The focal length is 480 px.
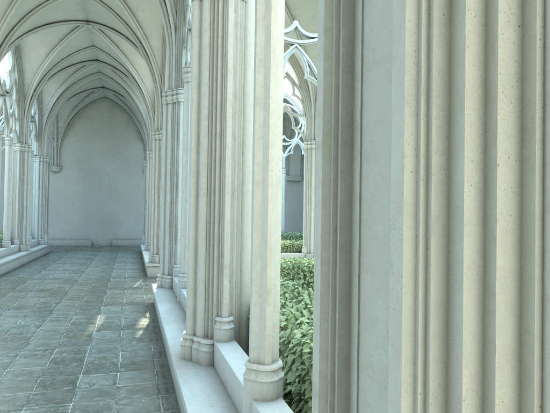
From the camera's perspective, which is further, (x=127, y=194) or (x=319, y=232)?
(x=127, y=194)

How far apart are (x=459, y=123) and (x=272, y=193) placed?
2.19 m

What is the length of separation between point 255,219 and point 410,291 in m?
2.20

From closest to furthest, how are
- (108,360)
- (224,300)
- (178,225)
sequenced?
(224,300)
(108,360)
(178,225)

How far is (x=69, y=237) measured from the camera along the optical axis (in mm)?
24466

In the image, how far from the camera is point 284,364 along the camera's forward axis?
3.64 metres

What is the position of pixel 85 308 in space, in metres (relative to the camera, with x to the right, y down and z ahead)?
(-3.44, 1.85, 8.64)

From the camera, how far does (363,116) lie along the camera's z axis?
1.24m

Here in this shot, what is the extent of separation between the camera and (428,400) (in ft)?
2.86

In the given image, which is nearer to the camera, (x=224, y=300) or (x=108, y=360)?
(x=224, y=300)

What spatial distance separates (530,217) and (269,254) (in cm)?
226

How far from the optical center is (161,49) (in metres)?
13.1

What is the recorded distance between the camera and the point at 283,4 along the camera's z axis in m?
3.14

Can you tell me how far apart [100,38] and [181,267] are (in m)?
11.9

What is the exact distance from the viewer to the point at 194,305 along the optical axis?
4569 millimetres

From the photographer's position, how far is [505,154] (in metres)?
0.84

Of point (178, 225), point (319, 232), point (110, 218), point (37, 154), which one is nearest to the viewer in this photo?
point (319, 232)

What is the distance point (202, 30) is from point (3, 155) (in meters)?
23.0

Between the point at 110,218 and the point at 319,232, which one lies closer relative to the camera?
the point at 319,232

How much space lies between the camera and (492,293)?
836 millimetres

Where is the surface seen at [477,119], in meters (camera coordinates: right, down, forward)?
(0.36, -0.16, 0.86)

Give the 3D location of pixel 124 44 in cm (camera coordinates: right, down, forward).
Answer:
(-511, -550, 1617)

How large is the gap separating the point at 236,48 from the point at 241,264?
2058mm
